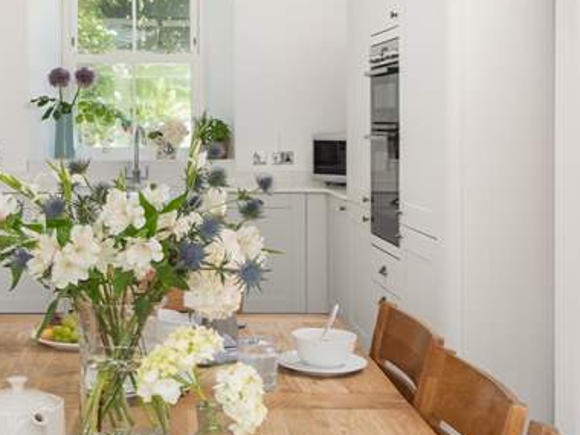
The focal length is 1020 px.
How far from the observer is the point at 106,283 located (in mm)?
1598

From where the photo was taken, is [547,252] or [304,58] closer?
[547,252]

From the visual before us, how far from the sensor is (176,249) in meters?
1.61

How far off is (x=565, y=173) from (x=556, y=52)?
0.42m

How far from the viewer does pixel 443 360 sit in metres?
2.11

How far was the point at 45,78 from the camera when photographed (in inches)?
252

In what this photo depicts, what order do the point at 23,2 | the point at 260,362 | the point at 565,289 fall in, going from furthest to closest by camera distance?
1. the point at 23,2
2. the point at 565,289
3. the point at 260,362

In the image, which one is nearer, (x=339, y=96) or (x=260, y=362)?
(x=260, y=362)

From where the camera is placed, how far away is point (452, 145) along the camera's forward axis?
3.71m

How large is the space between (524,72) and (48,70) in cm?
368

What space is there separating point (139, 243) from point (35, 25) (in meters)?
5.01

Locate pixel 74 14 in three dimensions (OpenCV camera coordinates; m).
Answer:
(-1.45, -1.36, 6.61)

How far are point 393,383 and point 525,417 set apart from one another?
2.27 feet

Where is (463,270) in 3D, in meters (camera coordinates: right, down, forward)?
(0.60, 0.18, 3.74)

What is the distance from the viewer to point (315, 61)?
6343 millimetres

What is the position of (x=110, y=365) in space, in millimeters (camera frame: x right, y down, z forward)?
(-287, 234, 1619)

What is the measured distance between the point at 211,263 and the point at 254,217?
184mm

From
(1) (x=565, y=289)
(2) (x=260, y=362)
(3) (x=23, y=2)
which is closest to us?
(2) (x=260, y=362)

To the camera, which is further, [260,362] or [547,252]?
[547,252]

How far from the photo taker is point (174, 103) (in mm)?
6728

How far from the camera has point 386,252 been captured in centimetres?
447

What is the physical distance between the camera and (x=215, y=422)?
1.45 metres

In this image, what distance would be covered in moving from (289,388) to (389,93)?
2.37m
